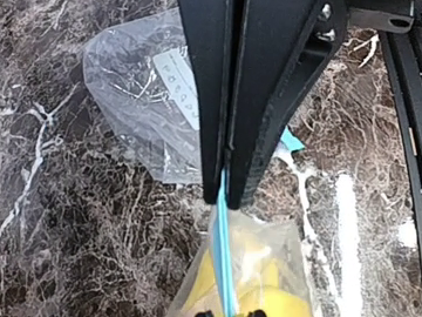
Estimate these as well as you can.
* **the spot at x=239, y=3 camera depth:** 104 mm
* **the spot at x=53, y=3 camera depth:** 428 mm
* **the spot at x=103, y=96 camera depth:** 357 mm
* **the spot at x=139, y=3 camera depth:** 423 mm
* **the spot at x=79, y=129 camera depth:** 349 mm
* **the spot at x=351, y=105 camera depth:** 360 mm
